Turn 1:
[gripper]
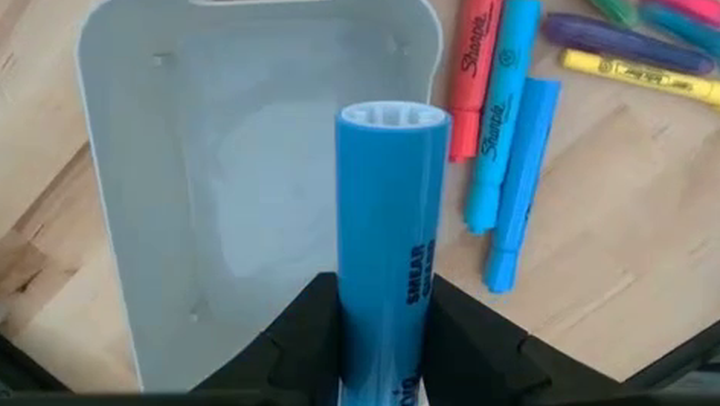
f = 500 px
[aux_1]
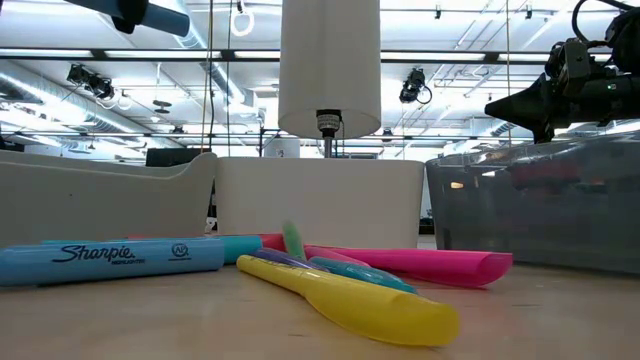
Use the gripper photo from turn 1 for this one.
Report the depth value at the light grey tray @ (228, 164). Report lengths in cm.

27.6 centimetres

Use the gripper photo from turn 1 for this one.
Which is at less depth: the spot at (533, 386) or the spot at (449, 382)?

the spot at (533, 386)

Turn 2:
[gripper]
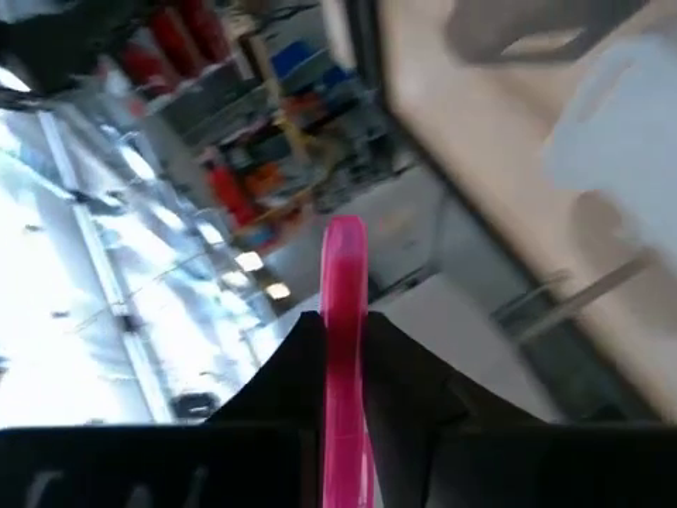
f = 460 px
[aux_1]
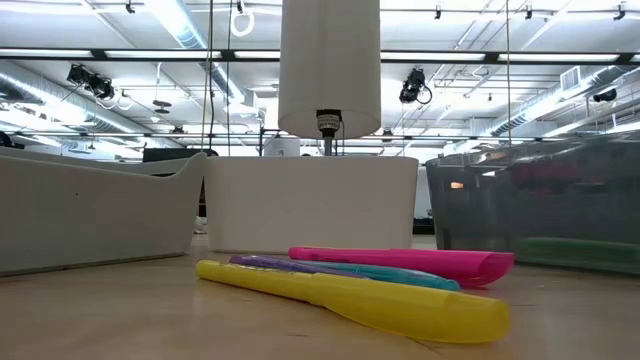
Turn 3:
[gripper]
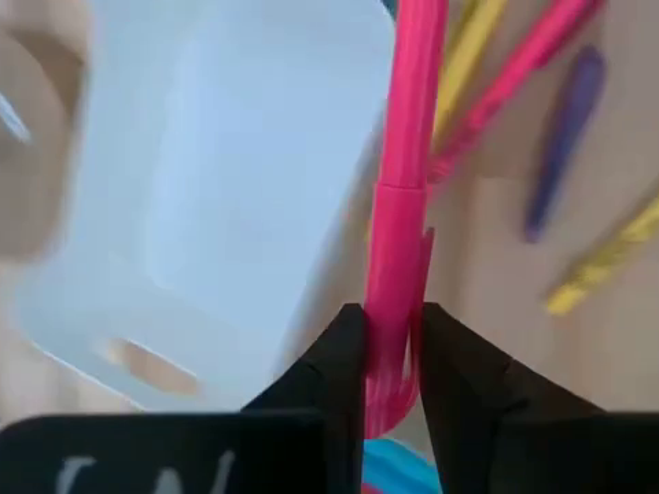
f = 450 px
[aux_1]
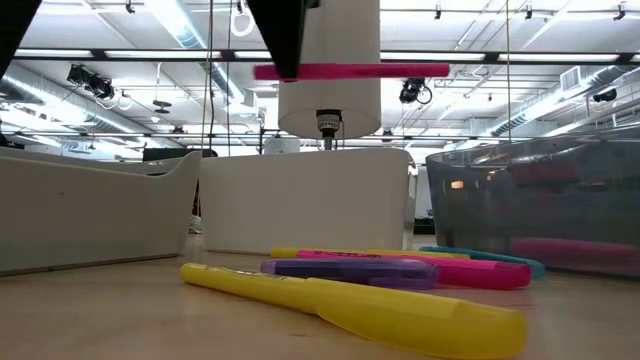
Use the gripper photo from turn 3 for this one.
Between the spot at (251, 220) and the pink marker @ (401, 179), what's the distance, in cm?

17.4 centimetres

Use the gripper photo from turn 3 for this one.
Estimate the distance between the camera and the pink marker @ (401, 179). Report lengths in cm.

9.2 centimetres

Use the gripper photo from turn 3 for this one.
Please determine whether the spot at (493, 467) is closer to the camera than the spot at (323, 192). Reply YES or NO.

YES

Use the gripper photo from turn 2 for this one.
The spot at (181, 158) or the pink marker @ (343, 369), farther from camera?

the spot at (181, 158)

